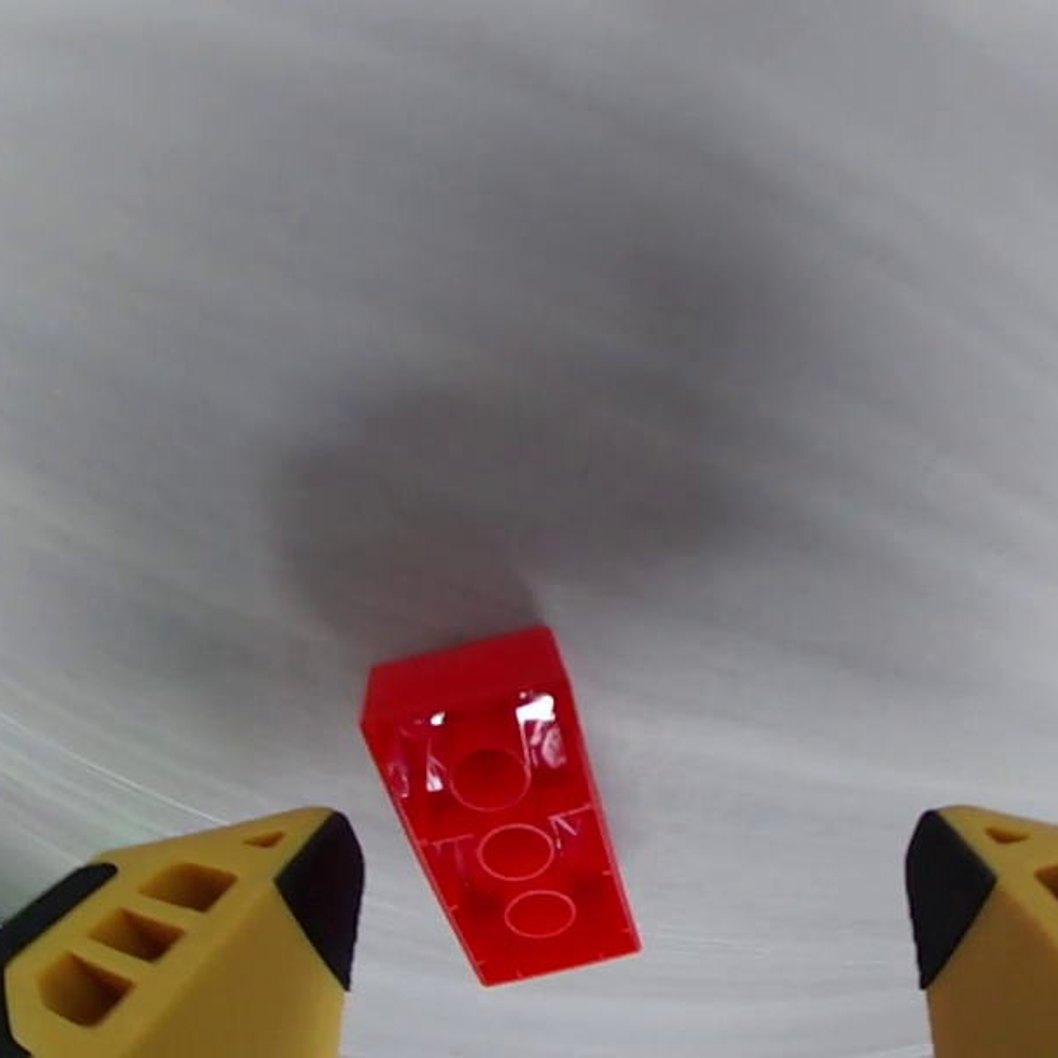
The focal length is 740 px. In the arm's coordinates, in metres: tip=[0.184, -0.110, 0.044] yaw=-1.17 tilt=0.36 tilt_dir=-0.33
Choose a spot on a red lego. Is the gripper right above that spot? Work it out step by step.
Red lego: at (498, 801)
Where the gripper would land: (597, 809)
Offset right in the picture ~ -0.016 m
Offset up in the picture ~ 0.004 m
Picture right, in the arm's axes = (cos(yaw), sin(yaw)) = (cos(-1.17), sin(-1.17)) = (0.390, -0.921)
Picture up, in the arm's axes = (-sin(yaw), cos(yaw)) = (0.921, 0.390)
Move = offset right * picture right + offset up * picture up = -0.016 * (0.390, -0.921) + 0.004 * (0.921, 0.390) = (-0.003, 0.016) m
Target = tip + move = (0.184, -0.110) + (-0.003, 0.016) = (0.181, -0.094) m
Length of the move = sqrt((-0.003)**2 + 0.016**2) = 0.016 m
Lined up (within 0.02 m)? 0.016 < 0.02, so yes
